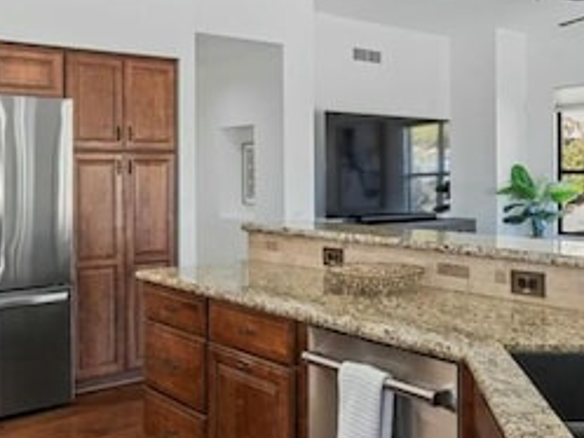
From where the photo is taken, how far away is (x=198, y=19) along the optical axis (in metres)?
4.99

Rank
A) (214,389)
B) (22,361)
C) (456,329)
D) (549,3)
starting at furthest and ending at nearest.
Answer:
(549,3)
(22,361)
(214,389)
(456,329)

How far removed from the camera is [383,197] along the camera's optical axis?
6.53 metres

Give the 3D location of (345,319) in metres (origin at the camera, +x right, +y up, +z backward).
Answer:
(0.16, -0.29, -2.08)

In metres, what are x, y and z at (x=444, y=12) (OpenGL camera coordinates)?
(1.50, 2.03, -6.61)

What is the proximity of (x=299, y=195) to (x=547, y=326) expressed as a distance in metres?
3.70

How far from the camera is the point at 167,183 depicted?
437 centimetres

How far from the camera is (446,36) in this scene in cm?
759

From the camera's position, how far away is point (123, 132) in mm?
4164

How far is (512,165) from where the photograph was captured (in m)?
7.39

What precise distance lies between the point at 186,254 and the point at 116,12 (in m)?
1.57

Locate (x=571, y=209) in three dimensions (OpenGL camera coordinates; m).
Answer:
(3.00, 0.12, -7.37)

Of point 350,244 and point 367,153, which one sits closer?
point 350,244

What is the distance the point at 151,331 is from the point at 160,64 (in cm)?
202

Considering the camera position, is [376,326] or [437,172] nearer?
[376,326]

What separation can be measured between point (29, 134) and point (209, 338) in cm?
181

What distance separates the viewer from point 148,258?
4.33 meters

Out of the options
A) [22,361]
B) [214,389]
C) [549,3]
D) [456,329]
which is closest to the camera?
[456,329]

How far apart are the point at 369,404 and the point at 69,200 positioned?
2.50m

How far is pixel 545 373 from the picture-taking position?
176cm

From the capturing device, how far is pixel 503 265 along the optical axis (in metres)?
2.41

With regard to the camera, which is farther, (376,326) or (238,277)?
(238,277)

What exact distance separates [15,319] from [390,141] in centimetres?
398
